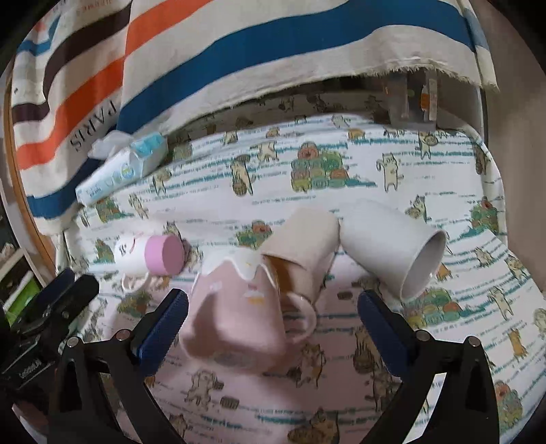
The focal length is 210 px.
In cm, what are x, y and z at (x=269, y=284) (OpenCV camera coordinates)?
(-0.4, 4.2, 16.0)

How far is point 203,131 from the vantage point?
1.239 feet

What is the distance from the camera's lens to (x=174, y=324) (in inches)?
3.41

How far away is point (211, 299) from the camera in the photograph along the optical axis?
14.1 centimetres

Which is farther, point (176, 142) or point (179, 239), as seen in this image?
point (176, 142)

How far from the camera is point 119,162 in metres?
0.26

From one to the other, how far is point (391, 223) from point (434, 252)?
0.07 m

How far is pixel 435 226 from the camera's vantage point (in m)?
0.25

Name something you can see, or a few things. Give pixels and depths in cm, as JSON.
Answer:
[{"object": "beige cup", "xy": [300, 246], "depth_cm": 19.7}, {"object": "cat-print cloth", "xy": [341, 178], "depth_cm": 25.1}, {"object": "pink mug", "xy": [235, 318], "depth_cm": 13.0}]

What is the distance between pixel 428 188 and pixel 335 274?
7.35 inches

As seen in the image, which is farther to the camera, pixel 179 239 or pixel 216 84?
pixel 179 239

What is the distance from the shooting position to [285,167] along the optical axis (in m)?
0.26

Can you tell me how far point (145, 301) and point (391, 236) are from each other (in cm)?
33.0

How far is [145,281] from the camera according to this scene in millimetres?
270

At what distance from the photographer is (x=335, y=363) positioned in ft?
0.48

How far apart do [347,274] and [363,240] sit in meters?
0.05

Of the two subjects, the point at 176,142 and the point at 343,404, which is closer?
the point at 343,404

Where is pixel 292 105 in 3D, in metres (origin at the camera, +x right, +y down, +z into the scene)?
(0.037, -0.237, 0.347)
